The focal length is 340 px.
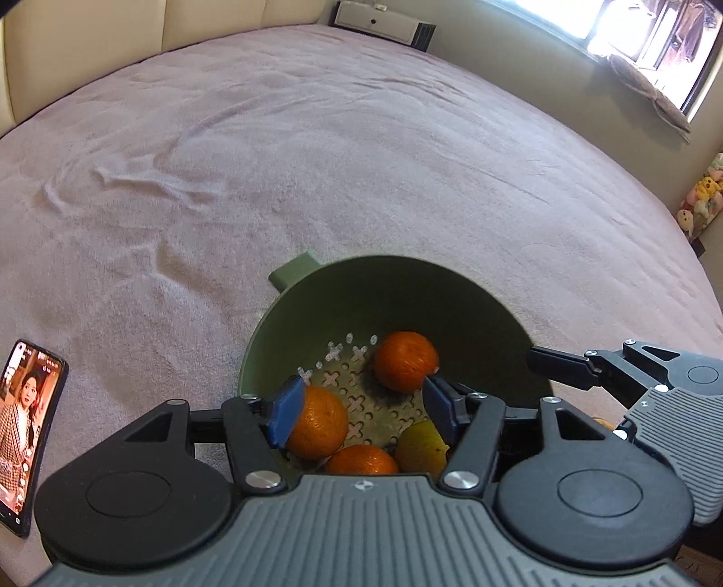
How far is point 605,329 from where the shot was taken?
1.177ft

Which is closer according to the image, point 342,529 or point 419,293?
point 342,529

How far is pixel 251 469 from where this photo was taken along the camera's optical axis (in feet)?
0.211

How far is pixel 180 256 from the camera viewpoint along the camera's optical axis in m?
0.266

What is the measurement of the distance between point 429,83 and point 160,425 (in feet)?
3.269

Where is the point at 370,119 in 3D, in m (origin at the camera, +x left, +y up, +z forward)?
(-0.012, 0.316, 0.523)

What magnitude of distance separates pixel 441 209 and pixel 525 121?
2.410 ft

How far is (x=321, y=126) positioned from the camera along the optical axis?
464 mm

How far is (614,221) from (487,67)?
60.21 inches

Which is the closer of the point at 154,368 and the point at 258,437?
the point at 258,437

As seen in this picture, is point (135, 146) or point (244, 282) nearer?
point (244, 282)

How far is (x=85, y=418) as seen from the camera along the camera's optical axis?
167 millimetres

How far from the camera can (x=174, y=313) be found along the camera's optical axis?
0.768 feet

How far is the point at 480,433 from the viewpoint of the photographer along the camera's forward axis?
0.259 ft

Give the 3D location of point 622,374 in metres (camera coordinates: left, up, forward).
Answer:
(-0.122, -0.034, 0.122)

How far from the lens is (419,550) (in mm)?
44

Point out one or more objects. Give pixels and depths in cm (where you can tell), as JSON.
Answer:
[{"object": "yellow-green lemon", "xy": [422, 445], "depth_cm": 18.7}, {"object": "lit smartphone screen", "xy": [27, 429]}, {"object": "mauve plush bedspread", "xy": [316, 158], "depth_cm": 40.5}]

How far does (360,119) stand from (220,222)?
343mm
